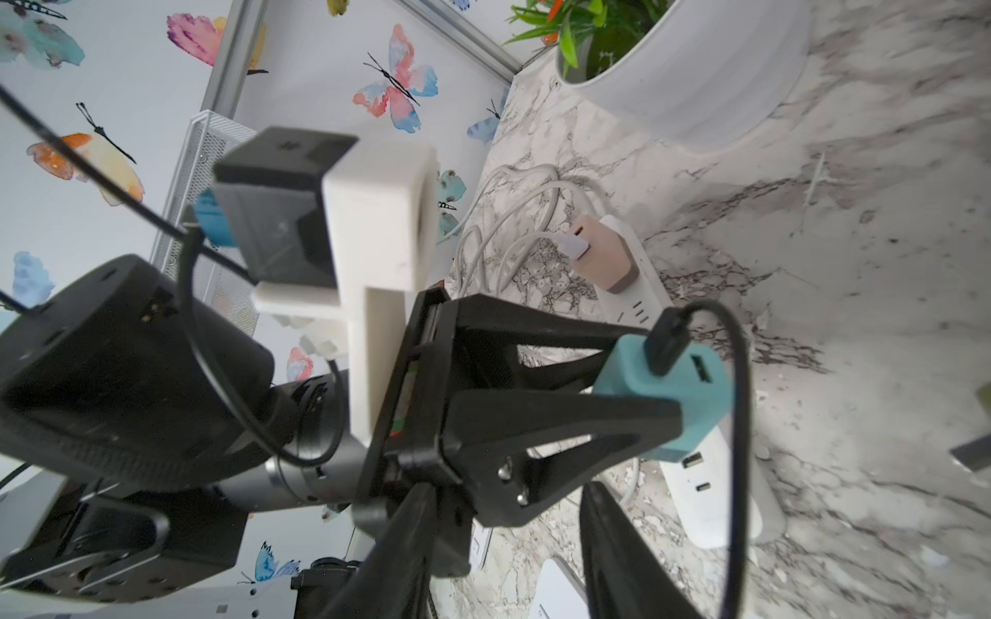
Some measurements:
Based on the photo, which is closer to the gripper's fingertips: the plant pot at column 710, row 71 or the teal charger at column 697, row 383?
the teal charger
Starting from the teal charger at column 697, row 383, which way in the image do you go to reach the power strip at column 697, row 478: up or down?
down
which direction in depth does the power strip at column 697, row 478 travel to get to the teal charger at column 697, row 383: farther from the camera or closer to it?
closer
From the camera's view, is my hand to the left of the power strip at column 697, row 478?
yes
